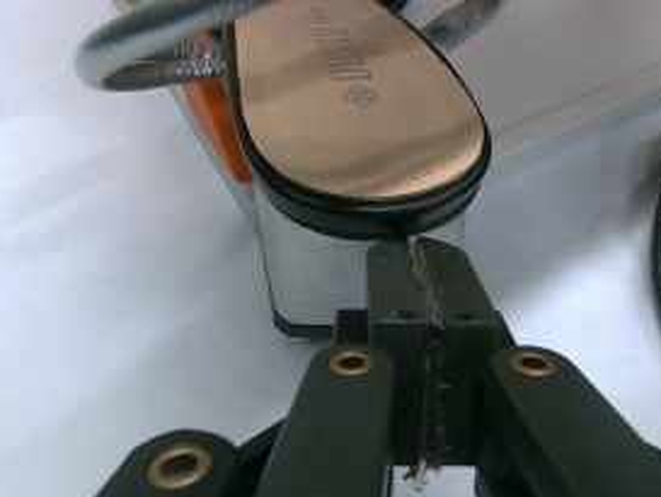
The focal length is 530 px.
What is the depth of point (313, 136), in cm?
9.7
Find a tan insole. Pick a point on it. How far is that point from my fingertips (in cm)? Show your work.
Where the fingertips would meet: pixel (422, 326), depth ≈ 11.4 cm
Tan insole: pixel (361, 115), depth ≈ 10.1 cm
Ahead = object depth − fingertip depth = 10.1 − 11.4 = -1.3 cm
Right of the fingertips ≈ -1.3 cm
Down from the fingertips ≈ -4.1 cm
Straight-line distance = √(ahead² + right² + down²) = √((-1.3)² + (-1.3)² + (-4.1)²) = 4.5 cm
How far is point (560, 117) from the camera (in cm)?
19.1
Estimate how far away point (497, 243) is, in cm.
17.3
